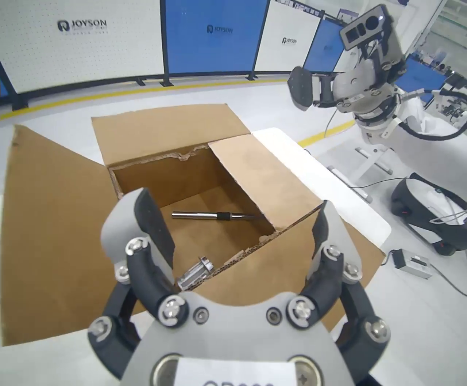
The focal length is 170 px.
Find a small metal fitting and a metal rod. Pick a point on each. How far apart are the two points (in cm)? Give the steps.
Small metal fitting: at (196, 272), depth ≈ 32.0 cm
Metal rod: at (207, 215), depth ≈ 43.0 cm
Difference in the image plane ≈ 9.2 cm
Depth difference = 43.0 − 32.0 = 11.0 cm
Distance = √(difference in the image plane² + depth difference²) = √(9.2² + 11.0²) = 14.3 cm
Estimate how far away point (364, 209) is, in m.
0.574
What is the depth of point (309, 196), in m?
0.331
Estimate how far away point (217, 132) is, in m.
0.391
